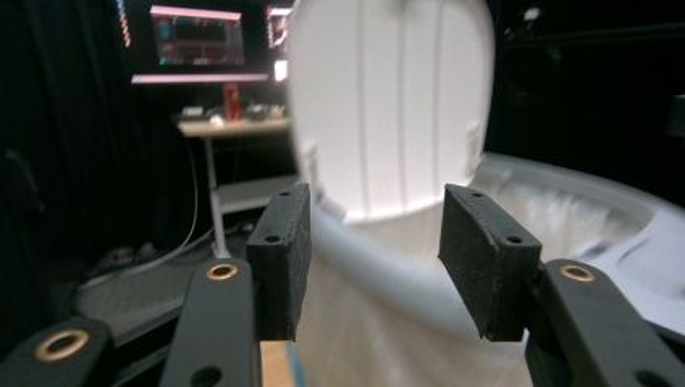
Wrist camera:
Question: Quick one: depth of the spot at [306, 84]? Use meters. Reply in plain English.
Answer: It's 0.191 meters away.

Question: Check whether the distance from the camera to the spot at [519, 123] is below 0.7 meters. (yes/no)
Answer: No.

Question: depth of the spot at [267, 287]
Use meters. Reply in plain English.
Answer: 0.076 meters.

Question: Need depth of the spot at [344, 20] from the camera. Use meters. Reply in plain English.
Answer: The camera is 0.196 meters from the spot at [344, 20].

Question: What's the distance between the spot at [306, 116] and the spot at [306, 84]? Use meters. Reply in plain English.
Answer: It comes to 0.017 meters.

